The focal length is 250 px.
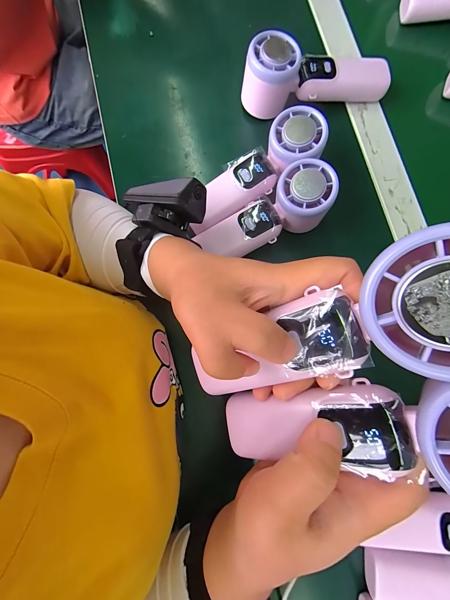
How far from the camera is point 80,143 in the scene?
0.627 metres

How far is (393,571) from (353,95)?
0.477 m

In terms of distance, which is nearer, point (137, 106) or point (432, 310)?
point (432, 310)

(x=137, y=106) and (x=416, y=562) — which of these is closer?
(x=416, y=562)

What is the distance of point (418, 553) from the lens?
0.214 meters

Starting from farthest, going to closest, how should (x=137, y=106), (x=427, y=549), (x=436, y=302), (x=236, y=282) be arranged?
(x=137, y=106) > (x=427, y=549) > (x=236, y=282) > (x=436, y=302)

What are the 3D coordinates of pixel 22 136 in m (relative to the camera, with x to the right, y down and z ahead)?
(-0.469, -0.379, 0.581)

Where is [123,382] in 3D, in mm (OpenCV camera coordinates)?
(-71, 57, 174)

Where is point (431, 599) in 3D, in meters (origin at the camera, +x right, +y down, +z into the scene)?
(0.171, 0.247, 0.207)

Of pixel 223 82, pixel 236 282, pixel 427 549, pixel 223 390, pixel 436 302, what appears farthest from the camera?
pixel 223 82

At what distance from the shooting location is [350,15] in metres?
0.395

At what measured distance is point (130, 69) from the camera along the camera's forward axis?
0.322 m

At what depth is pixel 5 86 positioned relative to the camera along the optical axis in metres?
0.479

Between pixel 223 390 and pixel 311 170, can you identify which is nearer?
pixel 223 390

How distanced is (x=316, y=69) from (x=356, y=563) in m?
0.508

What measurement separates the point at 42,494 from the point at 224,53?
750 millimetres

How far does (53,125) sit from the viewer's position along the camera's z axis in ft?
1.846

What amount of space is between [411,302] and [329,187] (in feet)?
0.604

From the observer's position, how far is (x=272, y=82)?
0.260m

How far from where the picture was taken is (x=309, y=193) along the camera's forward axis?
0.768 feet

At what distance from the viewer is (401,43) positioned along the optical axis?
34.4 cm

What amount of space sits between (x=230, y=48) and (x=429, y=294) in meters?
0.686
